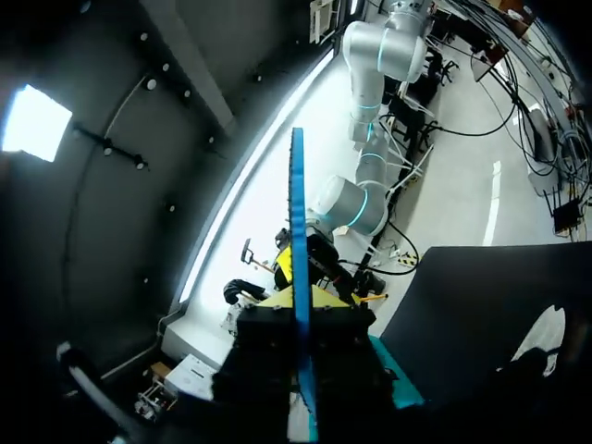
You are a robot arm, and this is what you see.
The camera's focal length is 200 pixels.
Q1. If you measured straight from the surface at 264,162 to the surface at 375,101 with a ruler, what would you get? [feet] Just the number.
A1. 10

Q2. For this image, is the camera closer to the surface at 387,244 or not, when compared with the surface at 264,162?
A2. yes

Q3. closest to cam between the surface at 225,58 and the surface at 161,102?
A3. surface at 161,102

